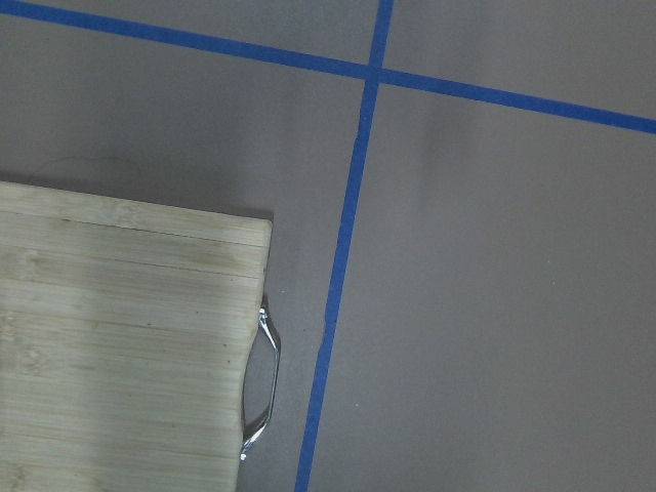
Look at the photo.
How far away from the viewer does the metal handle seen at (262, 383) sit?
36.0 cm
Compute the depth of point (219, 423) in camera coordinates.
34.5 cm
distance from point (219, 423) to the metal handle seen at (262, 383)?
4.1 cm
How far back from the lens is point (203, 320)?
33.7 cm
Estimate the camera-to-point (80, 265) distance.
32.8 cm
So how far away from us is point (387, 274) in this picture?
36.0 cm
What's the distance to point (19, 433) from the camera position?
33.4 cm
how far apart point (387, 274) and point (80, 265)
21.9 cm
